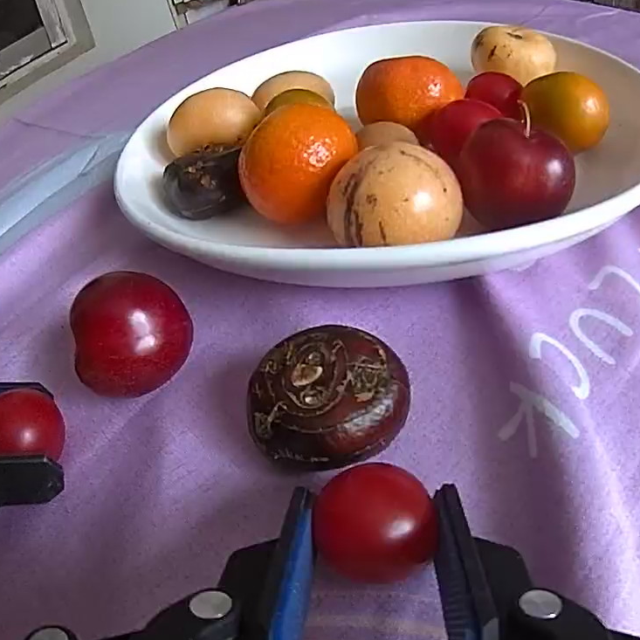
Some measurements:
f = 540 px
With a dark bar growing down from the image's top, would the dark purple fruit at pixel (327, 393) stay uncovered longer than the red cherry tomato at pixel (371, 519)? no
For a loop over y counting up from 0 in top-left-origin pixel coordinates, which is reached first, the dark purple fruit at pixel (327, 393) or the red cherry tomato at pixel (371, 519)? the dark purple fruit
